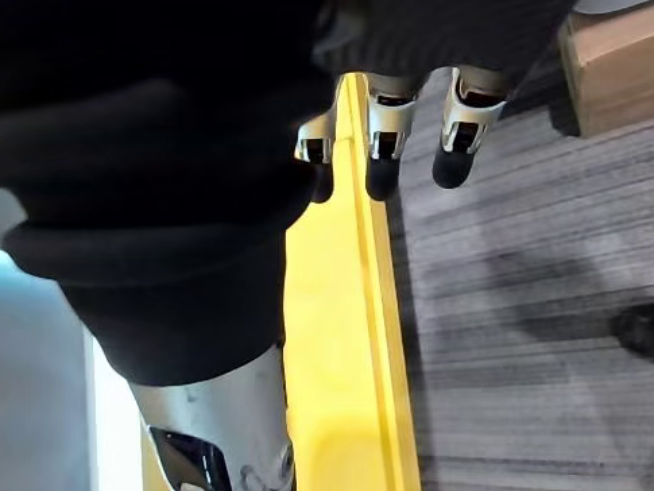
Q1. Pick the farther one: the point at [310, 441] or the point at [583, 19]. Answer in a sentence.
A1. The point at [310, 441] is deeper.

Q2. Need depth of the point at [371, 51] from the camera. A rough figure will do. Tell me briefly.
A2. Estimated at 68 mm.

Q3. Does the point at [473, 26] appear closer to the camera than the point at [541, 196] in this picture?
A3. yes

